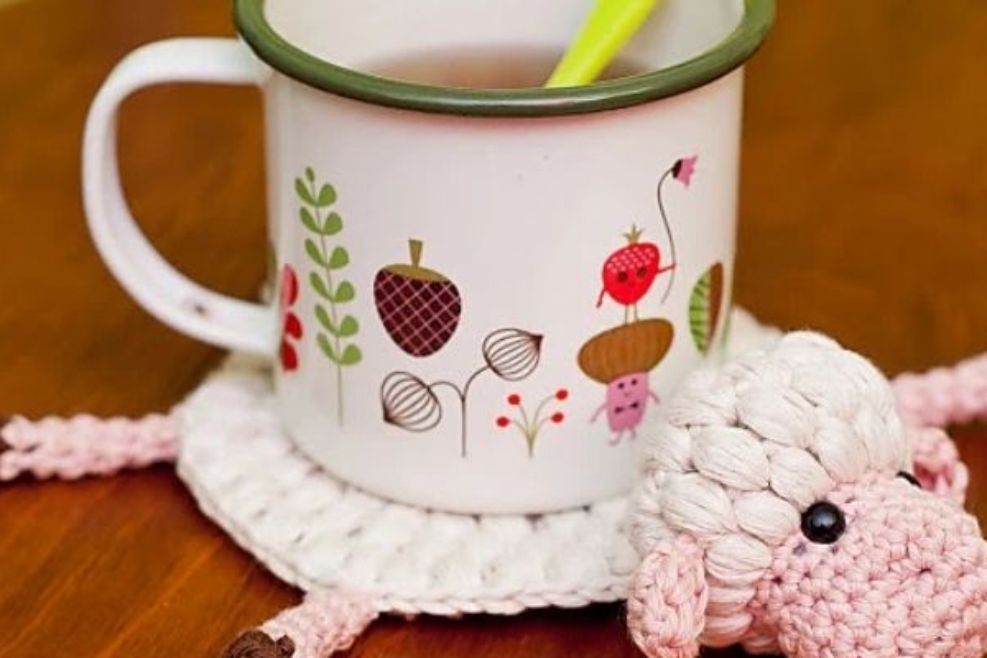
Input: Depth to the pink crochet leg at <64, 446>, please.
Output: around 48.4 centimetres
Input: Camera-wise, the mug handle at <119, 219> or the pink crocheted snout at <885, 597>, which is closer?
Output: the pink crocheted snout
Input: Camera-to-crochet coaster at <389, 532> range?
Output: around 46.6 centimetres
